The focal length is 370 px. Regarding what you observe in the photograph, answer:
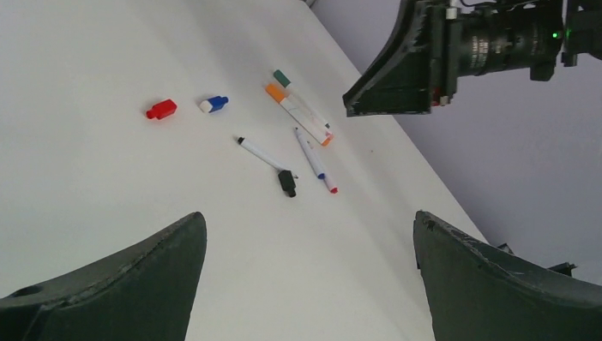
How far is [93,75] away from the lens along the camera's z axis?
1.221 feet

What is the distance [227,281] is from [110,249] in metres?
0.098

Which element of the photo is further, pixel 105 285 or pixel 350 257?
pixel 350 257

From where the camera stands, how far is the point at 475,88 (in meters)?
0.721

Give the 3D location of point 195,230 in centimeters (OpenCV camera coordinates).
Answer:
(-3.9, 2.2, 13.5)

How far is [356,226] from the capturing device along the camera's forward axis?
0.479 meters

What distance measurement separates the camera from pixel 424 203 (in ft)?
2.089

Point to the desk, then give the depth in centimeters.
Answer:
[51,99], 32.9 centimeters

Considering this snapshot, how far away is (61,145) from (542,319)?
348 millimetres

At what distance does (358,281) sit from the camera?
1.381ft

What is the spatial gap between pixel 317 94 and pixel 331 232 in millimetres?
280

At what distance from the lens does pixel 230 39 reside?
570mm

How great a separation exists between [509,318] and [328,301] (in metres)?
0.320

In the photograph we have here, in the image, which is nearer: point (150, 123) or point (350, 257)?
point (150, 123)

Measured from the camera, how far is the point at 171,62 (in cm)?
45.6

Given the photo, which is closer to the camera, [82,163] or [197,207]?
[82,163]

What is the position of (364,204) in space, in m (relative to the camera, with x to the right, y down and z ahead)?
(0.090, 0.048, 0.520)

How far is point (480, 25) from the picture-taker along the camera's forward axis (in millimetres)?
332
